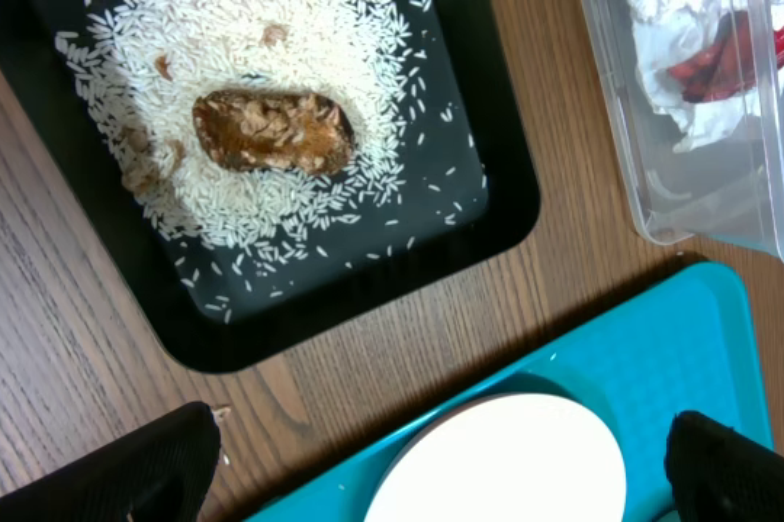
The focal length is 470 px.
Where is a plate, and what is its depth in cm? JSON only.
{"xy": [503, 464], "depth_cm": 30.5}
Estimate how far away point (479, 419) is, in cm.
28.6
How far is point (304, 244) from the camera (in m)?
0.241
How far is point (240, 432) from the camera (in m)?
0.251
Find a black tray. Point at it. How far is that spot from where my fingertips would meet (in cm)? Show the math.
Where the fingertips would meet: at (440, 429), depth ≈ 9.5 cm
Black tray: at (485, 218), depth ≈ 27.1 cm
Ahead = object depth - fingertip depth = 27.1 - 9.5 = 17.6 cm
Right of the fingertips ≈ 2.4 cm
Down from the fingertips ≈ -5.9 cm
Straight-line distance = √(ahead² + right² + down²) = √(17.6² + 2.4² + (-5.9)²) = 18.7 cm
